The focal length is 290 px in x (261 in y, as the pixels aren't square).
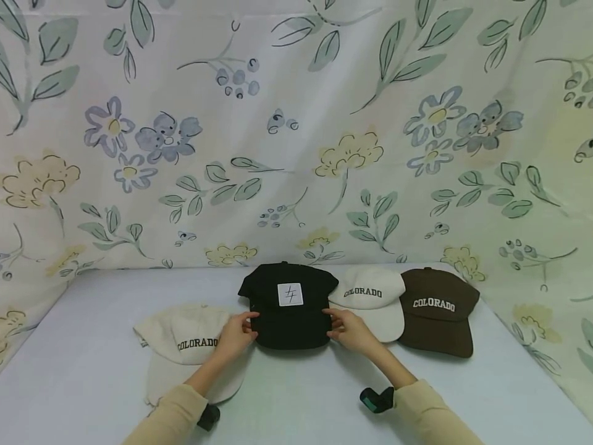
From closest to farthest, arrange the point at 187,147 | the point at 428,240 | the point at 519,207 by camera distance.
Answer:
the point at 187,147 < the point at 519,207 < the point at 428,240

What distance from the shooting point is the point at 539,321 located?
1.839ft

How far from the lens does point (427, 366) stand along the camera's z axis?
21.74 inches

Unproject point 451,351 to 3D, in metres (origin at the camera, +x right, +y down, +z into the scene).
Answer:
(0.291, 0.273, 0.584)

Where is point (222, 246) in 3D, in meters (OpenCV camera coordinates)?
(-0.186, 0.066, 0.708)

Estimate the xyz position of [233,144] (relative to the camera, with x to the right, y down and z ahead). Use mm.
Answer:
(-121, -167, 545)

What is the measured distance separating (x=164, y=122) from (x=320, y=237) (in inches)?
17.48

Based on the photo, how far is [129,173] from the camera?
51.8 centimetres

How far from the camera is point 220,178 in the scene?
0.569m

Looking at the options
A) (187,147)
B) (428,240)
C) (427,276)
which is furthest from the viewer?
(428,240)

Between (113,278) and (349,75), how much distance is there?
2.482ft

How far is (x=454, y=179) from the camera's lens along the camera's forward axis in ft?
2.195

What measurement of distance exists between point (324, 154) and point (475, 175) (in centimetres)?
34.3

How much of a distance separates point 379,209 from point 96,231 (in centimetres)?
64.8

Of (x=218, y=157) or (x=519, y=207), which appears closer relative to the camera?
(x=218, y=157)

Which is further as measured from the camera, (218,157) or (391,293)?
(391,293)

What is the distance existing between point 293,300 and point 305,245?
7.27 inches

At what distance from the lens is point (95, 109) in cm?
46.1

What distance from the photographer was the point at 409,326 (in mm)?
616

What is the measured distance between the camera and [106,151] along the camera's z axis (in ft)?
1.676

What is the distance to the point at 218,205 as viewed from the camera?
62.2cm

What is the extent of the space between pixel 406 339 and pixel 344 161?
41.2cm

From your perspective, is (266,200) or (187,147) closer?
(187,147)
